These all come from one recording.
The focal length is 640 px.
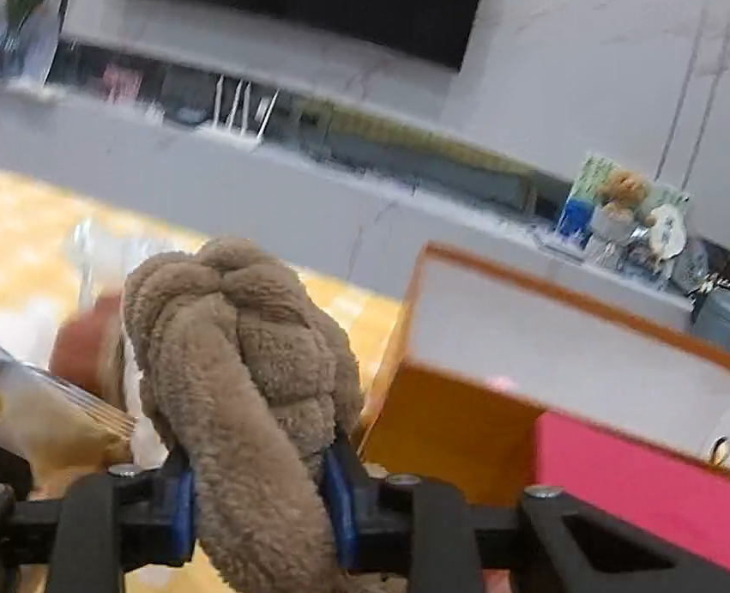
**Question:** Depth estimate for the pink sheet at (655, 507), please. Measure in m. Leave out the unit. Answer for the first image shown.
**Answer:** 0.22

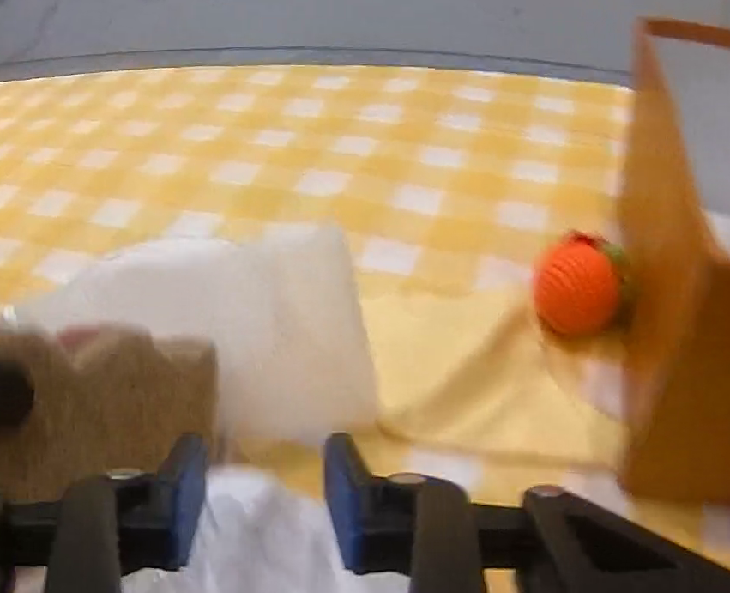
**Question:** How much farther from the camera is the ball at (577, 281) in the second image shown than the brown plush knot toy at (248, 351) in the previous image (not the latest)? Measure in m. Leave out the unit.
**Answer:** 0.14

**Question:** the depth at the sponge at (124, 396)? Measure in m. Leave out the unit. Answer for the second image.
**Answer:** 0.19

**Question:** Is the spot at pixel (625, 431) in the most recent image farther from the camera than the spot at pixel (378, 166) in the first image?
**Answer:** No

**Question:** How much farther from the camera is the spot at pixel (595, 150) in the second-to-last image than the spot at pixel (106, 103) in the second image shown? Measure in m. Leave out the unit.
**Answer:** 1.32

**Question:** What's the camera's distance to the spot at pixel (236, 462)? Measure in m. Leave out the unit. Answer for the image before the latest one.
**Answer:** 0.12

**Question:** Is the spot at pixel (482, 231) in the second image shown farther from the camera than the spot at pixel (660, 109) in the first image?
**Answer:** No

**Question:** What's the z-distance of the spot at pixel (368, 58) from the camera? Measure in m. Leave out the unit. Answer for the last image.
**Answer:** 1.70

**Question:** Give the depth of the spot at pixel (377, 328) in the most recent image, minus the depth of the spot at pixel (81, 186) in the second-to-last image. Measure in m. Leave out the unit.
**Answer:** -1.62

